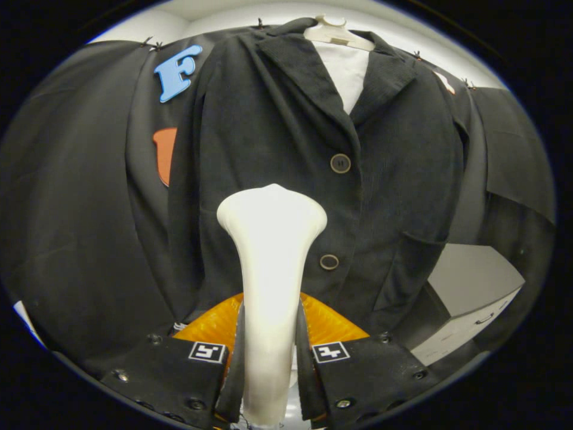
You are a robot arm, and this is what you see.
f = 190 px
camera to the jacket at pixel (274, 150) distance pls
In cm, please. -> Looks like 20.2 centimeters.
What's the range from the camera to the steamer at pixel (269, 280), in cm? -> Approximately 11.3 centimeters.
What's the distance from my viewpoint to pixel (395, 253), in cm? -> About 21.5 centimeters from the camera.
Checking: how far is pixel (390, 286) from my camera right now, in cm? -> Estimated at 21.9 centimeters.
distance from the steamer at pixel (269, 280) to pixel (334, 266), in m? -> About 0.121 meters apart.
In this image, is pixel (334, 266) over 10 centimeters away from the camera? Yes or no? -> Yes
